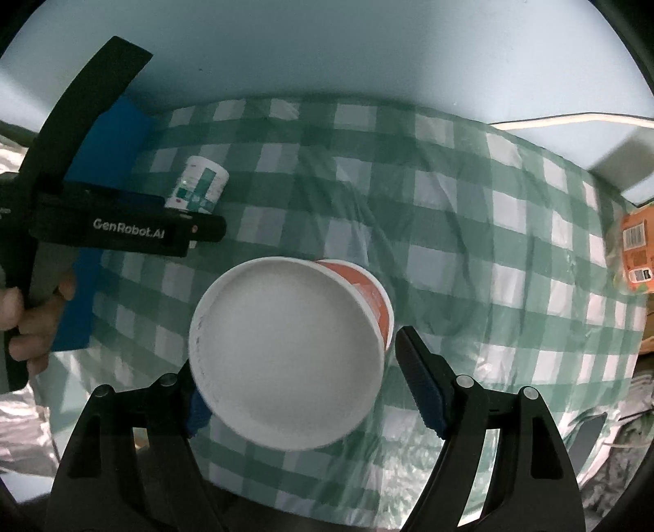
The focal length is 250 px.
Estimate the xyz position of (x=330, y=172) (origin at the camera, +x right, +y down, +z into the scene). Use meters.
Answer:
(0.007, -0.077, 0.189)

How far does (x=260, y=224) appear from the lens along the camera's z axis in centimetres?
19.6

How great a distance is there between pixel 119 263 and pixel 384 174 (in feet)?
0.987

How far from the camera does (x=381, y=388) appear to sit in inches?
6.39

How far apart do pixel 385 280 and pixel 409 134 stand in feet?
0.413

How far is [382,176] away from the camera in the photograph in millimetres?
180

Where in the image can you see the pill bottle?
(198, 186)

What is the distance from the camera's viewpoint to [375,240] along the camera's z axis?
176mm

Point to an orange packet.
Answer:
[636,254]

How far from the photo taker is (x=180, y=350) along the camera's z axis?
19.8 centimetres

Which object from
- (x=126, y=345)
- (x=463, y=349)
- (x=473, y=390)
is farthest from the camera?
(x=126, y=345)

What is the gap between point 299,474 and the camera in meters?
0.162

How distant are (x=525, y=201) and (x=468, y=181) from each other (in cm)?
5.7

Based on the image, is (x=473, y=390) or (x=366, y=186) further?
(x=366, y=186)

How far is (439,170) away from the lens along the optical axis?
17.3cm

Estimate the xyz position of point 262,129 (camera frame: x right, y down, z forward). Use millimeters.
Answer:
(-56, -133, 208)

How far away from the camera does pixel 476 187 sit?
0.166 metres

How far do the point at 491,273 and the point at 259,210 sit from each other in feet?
0.617

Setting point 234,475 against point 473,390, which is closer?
point 473,390
